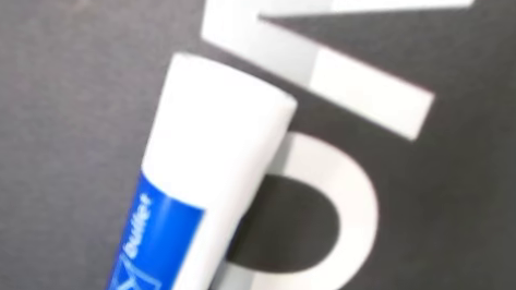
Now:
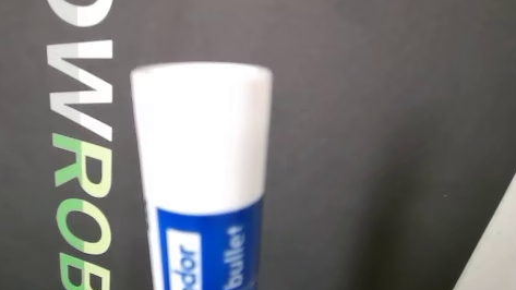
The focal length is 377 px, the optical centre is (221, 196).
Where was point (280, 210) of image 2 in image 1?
out of view
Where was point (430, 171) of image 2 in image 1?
out of view
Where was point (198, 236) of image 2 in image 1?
moved
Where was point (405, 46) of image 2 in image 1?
out of view
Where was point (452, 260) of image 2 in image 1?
out of view
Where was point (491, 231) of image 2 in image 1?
out of view
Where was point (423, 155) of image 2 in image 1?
out of view
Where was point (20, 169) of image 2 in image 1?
out of view
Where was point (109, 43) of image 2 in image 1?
out of view
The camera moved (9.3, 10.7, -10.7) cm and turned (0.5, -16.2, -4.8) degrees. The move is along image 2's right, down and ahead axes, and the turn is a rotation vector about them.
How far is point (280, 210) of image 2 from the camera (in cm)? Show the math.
Same point in image 1: out of view, so can't triangulate
Depth by eye ≈ 18.5 cm
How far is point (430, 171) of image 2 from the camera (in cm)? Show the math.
Same point in image 1: out of view, so can't triangulate
Depth by eye ≈ 15.6 cm
